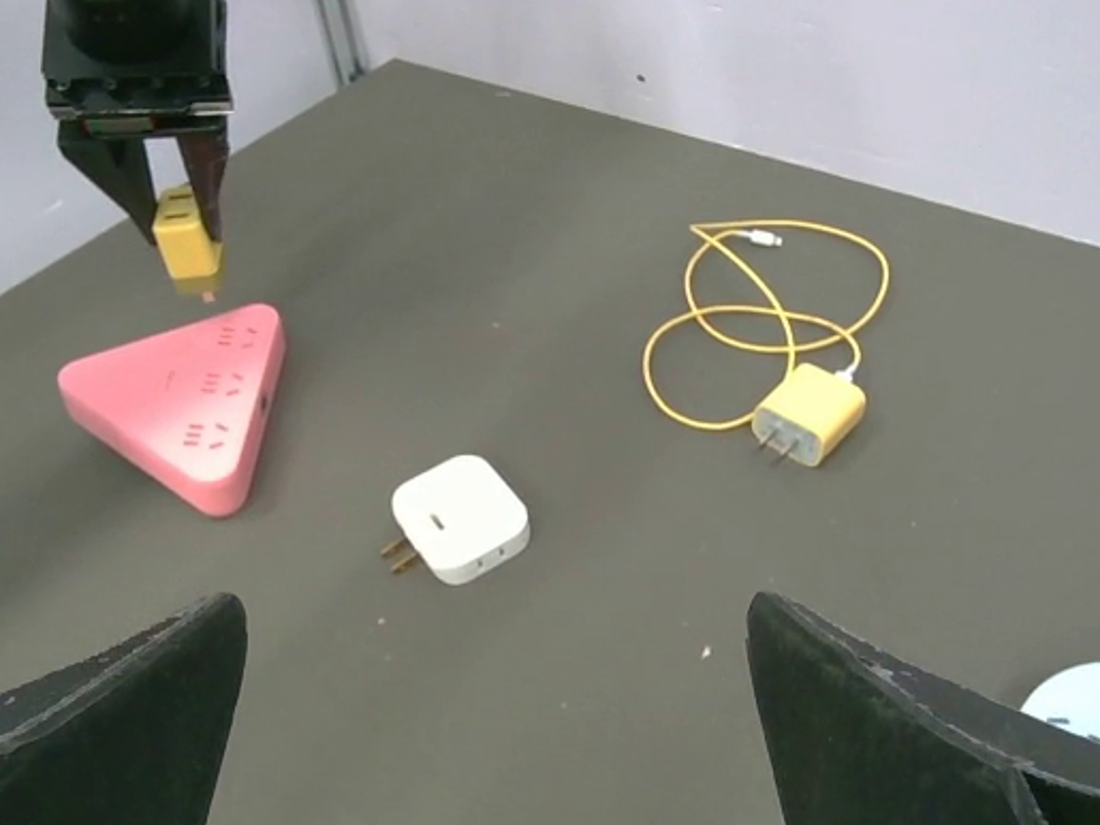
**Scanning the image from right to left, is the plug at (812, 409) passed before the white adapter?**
yes

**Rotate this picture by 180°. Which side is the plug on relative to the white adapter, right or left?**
left

